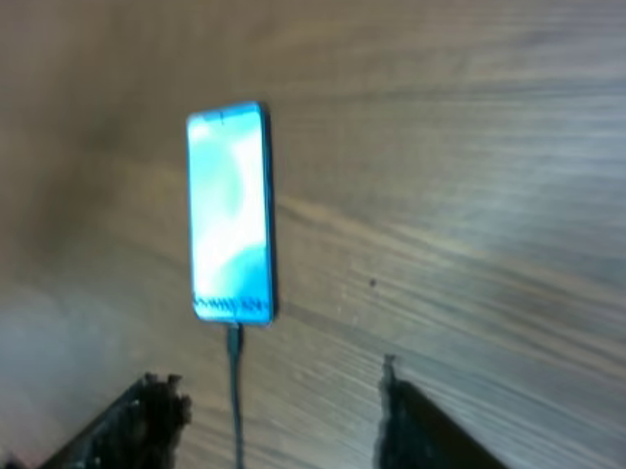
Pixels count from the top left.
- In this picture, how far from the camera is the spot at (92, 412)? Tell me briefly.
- Estimated at 44.0 cm.
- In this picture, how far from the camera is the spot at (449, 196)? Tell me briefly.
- Estimated at 28.6 cm.
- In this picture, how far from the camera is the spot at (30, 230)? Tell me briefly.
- Estimated at 49.1 cm.
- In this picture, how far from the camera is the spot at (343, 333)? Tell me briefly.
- Estimated at 31.8 cm.
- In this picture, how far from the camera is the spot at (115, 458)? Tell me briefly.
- Estimated at 6.1 cm.
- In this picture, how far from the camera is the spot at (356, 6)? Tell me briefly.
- Estimated at 31.5 cm.
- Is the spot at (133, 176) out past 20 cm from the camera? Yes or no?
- Yes.
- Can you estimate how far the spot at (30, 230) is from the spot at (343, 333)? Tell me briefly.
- 37.8 cm
